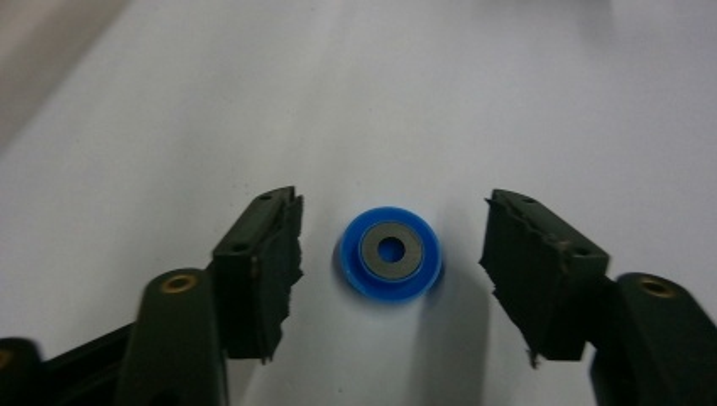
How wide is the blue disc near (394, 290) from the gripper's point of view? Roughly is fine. 1 in
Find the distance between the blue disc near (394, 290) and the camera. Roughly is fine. 4 in
